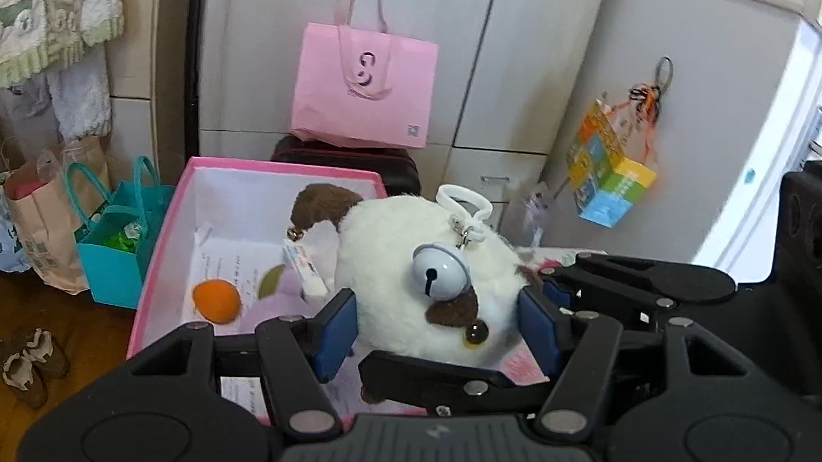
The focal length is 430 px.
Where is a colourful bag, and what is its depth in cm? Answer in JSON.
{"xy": [364, 87], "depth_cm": 94.4}
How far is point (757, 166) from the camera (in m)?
0.69
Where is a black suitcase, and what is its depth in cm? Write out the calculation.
Location: (393, 165)
Opposite edges: (272, 156), (419, 175)
Size in the image = √((419 − 272)² + (175 − 156)²) = 148 px
True size ≈ 35.0 cm
Depth = focal length × true size ÷ size in the image = 430 × 35.0 ÷ 148 = 101.7 cm
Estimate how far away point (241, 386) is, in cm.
31.0
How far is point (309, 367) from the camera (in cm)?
7.8
